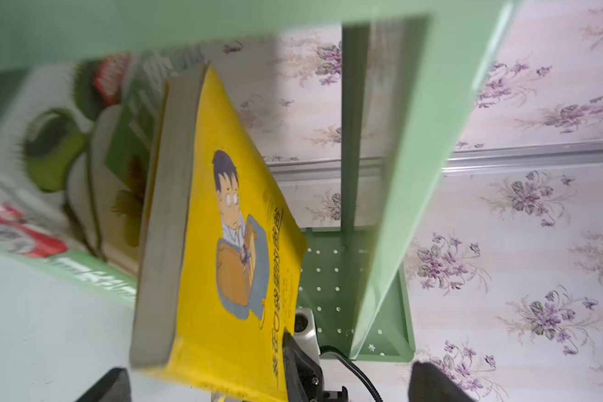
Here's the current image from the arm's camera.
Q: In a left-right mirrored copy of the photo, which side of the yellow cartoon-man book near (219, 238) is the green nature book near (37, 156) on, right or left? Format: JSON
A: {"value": "right"}
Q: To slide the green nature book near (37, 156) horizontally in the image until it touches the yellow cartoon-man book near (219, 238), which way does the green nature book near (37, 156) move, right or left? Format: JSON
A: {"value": "right"}
